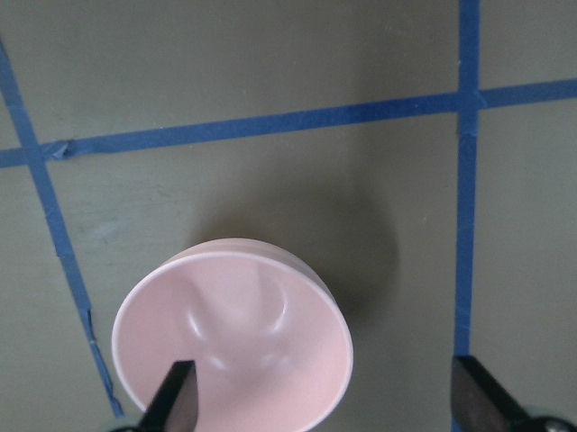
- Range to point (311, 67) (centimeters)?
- 20.7 cm
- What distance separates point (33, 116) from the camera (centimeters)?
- 22.0 cm
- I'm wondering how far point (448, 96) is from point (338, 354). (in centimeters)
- 14.3 cm
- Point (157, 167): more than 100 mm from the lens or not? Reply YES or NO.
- YES
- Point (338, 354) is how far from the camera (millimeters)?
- 217 mm
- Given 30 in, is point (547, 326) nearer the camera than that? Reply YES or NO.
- YES
